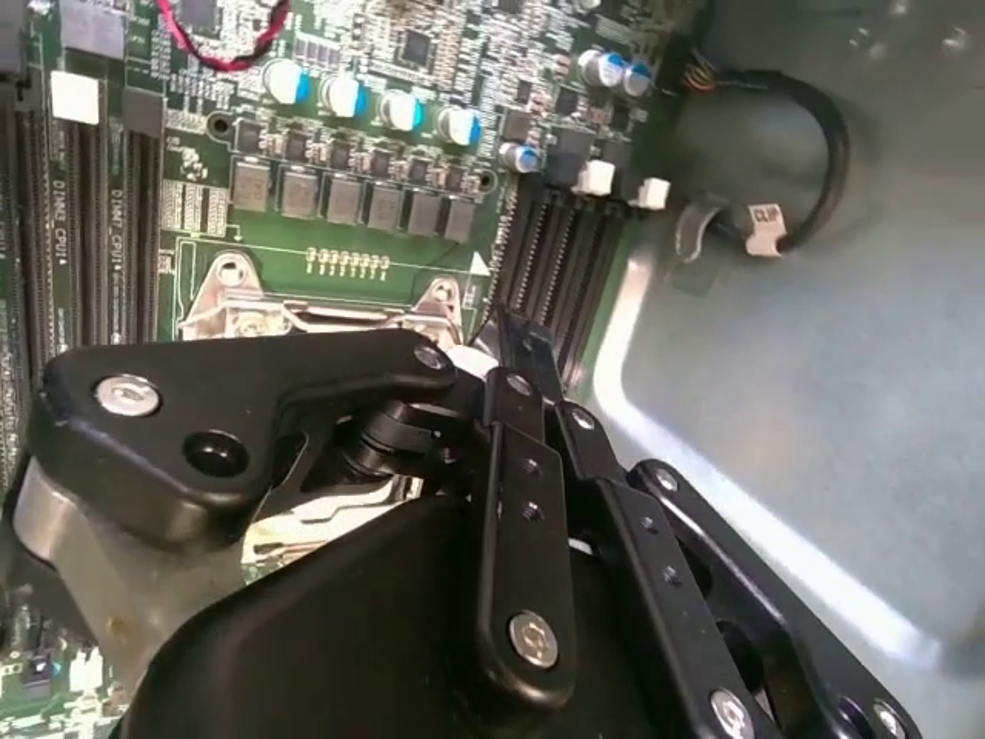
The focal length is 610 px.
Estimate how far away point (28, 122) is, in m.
0.115
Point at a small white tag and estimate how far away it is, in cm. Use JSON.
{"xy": [767, 216], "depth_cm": 15.6}
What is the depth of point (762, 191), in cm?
15.9
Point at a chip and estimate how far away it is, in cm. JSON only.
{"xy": [251, 177], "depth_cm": 13.1}
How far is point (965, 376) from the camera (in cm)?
12.2
